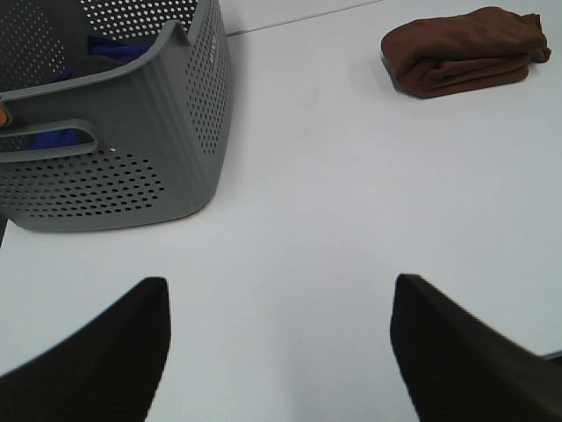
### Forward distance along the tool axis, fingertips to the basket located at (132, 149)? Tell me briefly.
Roughly 26.6 cm.

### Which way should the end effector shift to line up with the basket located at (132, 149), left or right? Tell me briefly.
Should be left.

